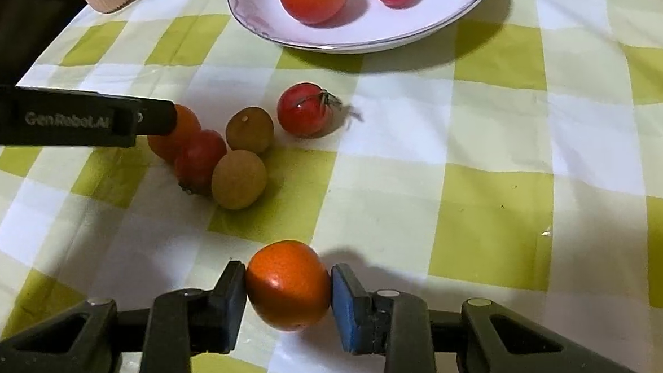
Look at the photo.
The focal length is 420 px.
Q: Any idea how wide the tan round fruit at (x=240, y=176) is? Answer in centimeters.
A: Approximately 2.6 centimeters.
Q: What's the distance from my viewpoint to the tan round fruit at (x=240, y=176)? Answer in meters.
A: Approximately 0.208 meters.
